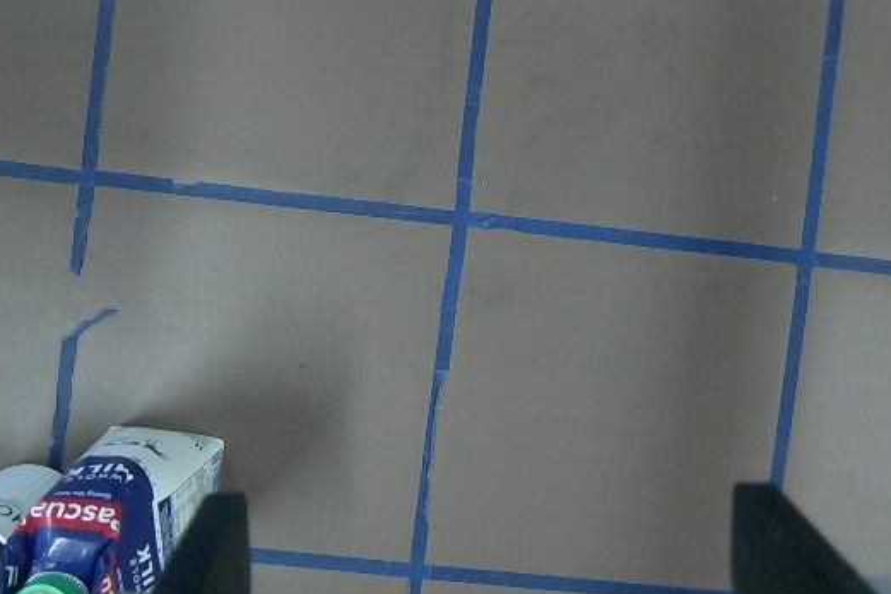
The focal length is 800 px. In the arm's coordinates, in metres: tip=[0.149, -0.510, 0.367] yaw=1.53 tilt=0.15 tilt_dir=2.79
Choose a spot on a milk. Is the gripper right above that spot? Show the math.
Milk: pixel (89, 534)
Spot straight below the gripper: (421, 322)
Offset right in the picture ≈ -0.158 m
Offset up in the picture ≈ -0.077 m
Picture right, in the arm's axes = (cos(yaw), sin(yaw)) = (cos(1.53), sin(1.53)) = (0.041, 0.999)
Picture up, in the arm's axes = (-sin(yaw), cos(yaw)) = (-0.999, 0.041)
Move = offset right × picture right + offset up × picture up = -0.158 × (0.041, 0.999) + (-0.077) × (-0.999, 0.041) = (0.070, -0.161) m
Goal = tip + move = (0.149, -0.510) + (0.070, -0.161) = (0.219, -0.671) m
Length of the move = √(0.070² + (-0.161)²) = 0.176 m
Lined up (within 0.02 m)? 0.176 ≥ 0.02, so no
